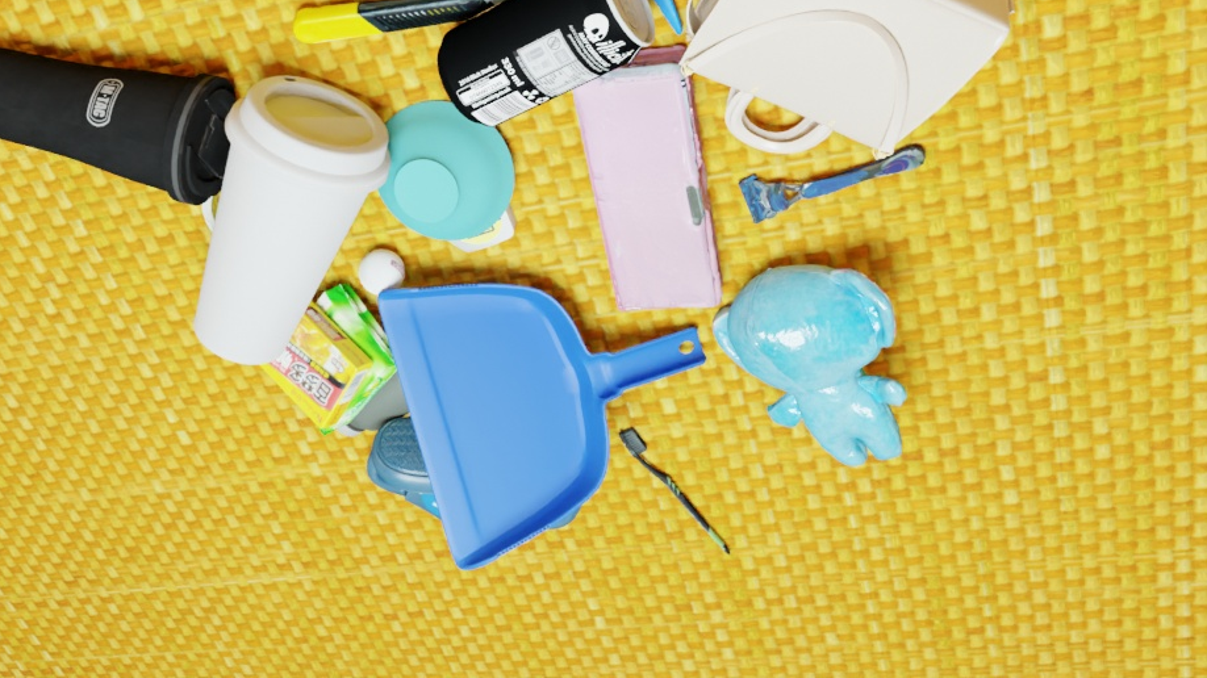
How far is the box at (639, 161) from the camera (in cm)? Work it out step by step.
Opposite edges: (642, 50), (696, 307)
Physical span across the line of sight ≈ 20.9 cm
Span in the image = √((696 − 642)² + (307 − 50)²) = 263 px
Focal length ≈ 1210 px
Distance = focal length × physical span / span in the image = 1210 × 20.9 / 263 = 96.2 cm
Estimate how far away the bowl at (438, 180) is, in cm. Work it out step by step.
Opposite edges: (448, 101), (449, 242)
Physical span across the line of sight ≈ 11.3 cm
Span in the image = √((449 − 448)² + (242 − 101)²) = 141 px
Distance = focal length × physical span / span in the image = 1210 × 11.3 / 141 = 97.0 cm
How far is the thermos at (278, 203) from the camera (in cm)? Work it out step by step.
Opposite edges: (309, 78), (262, 365)
Physical span across the line of sight ≈ 23.5 cm
Span in the image = √((309 − 262)² + (365 − 78)²) = 291 px
Distance = focal length × physical span / span in the image = 1210 × 23.5 / 291 = 97.7 cm
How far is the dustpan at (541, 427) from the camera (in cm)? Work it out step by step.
Opposite edges: (392, 355), (705, 355)
Physical span across the line of sight ≈ 27.0 cm
Span in the image = 705 − 392 = 313 px
Distance = focal length × physical span / span in the image = 1210 × 27.0 / 313 = 104.4 cm
